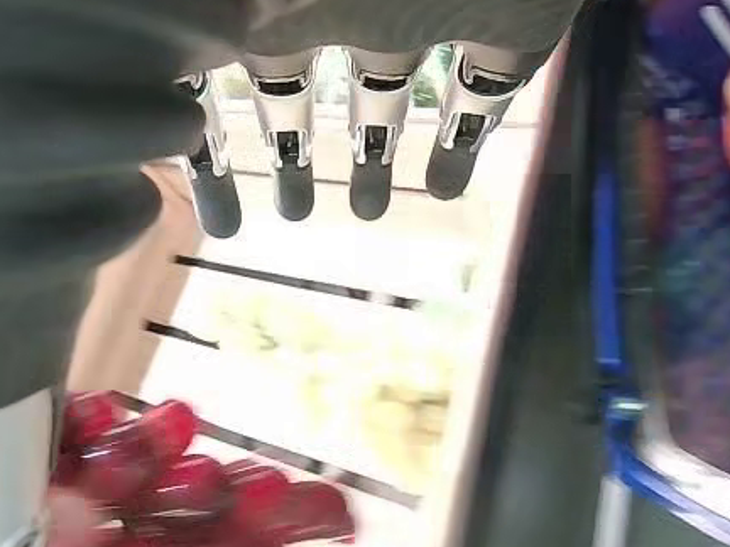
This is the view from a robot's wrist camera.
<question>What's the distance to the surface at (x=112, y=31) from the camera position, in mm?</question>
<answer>About 48 mm</answer>
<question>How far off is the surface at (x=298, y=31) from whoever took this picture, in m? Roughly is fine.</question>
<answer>About 0.09 m</answer>
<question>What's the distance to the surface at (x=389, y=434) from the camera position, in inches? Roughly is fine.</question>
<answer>About 15 in</answer>
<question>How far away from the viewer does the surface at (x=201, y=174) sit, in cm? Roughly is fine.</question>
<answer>About 15 cm</answer>
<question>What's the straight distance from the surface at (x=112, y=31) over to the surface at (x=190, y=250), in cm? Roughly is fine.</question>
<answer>About 51 cm</answer>
